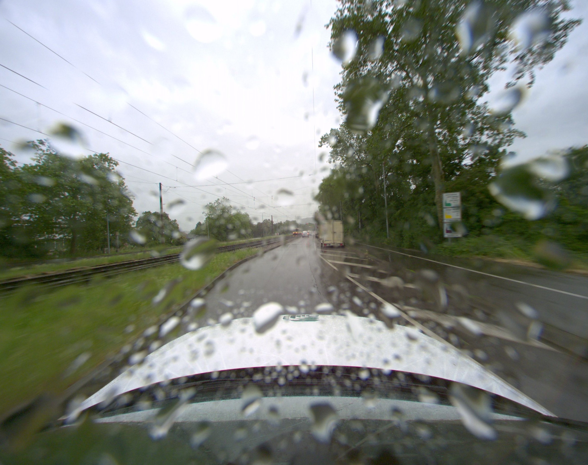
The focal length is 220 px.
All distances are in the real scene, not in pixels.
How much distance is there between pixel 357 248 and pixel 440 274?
6214 millimetres

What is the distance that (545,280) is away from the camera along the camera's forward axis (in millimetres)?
5177

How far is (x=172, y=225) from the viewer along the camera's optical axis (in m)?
60.9

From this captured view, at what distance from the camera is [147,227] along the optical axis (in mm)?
55384

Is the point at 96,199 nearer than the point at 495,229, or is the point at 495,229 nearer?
the point at 495,229

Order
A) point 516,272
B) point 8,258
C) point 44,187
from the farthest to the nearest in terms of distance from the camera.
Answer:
1. point 44,187
2. point 8,258
3. point 516,272

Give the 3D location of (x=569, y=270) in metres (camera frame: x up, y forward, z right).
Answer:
(-1.04, 5.90, 7.27)

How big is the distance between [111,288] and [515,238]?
571 inches

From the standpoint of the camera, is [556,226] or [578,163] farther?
[578,163]

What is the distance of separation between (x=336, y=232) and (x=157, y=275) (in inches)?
634

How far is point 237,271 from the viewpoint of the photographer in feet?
28.1

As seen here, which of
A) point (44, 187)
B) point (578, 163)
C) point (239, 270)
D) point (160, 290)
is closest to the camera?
point (160, 290)

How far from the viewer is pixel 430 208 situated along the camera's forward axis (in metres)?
11.7

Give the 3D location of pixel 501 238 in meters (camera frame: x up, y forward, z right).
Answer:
(-0.29, 9.55, 8.82)

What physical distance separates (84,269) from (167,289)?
889cm

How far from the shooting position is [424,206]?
11.8 m

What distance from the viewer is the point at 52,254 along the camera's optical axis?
26.1m

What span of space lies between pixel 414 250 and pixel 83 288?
13.1 m

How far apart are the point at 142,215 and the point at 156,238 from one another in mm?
6649

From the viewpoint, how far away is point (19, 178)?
1875 cm

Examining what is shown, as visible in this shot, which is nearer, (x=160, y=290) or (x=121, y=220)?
(x=160, y=290)

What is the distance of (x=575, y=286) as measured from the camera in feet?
15.0

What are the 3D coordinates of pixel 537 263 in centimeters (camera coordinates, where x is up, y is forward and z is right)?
(-99, 680, 739)
